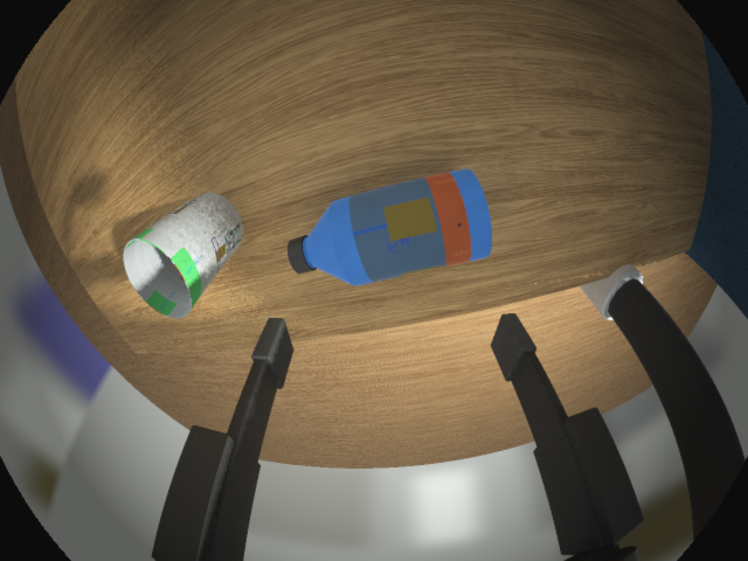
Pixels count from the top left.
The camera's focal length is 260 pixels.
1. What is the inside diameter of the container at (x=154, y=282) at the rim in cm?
7.3
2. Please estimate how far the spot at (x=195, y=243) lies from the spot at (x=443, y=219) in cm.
17.7
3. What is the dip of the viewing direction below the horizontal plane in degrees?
54
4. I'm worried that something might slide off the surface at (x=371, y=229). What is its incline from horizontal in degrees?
33
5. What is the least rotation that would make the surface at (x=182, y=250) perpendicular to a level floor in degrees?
1
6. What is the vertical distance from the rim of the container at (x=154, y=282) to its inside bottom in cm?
9.0
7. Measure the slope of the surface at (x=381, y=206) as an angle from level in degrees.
56
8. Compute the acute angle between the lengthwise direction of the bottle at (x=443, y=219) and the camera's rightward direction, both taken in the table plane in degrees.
16
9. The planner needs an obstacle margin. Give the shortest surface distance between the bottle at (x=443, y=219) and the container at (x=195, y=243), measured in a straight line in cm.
6.1
